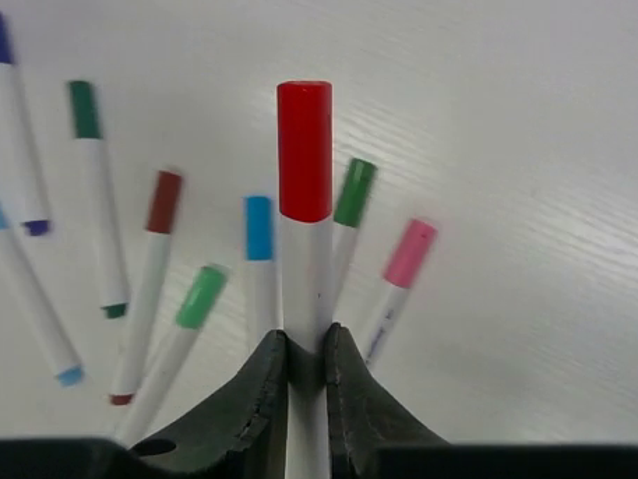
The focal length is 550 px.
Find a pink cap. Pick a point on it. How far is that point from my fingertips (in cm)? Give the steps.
Where the fingertips would meet: at (309, 341), depth ≈ 14.9 cm
Pink cap: at (408, 257), depth ≈ 25.1 cm
Ahead = object depth − fingertip depth = 25.1 − 14.9 = 10.2 cm
Right of the fingertips ≈ 4.1 cm
Down from the fingertips ≈ -2.5 cm
Total distance = √(ahead² + right² + down²) = √(10.2² + 4.1² + (-2.5)²) = 11.3 cm
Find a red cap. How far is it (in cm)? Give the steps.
Position in the image: (303, 101)
Opposite edges: (304, 81), (304, 221)
Size in pixels = 221 − 81 = 140 px
Physical size ≈ 2.9 cm
Distance = focal length × physical size / size in pixels = 550 × 2.9 / 140 = 11.4 cm
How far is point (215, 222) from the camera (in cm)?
27.4
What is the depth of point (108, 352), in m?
0.290
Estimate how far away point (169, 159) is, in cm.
27.8
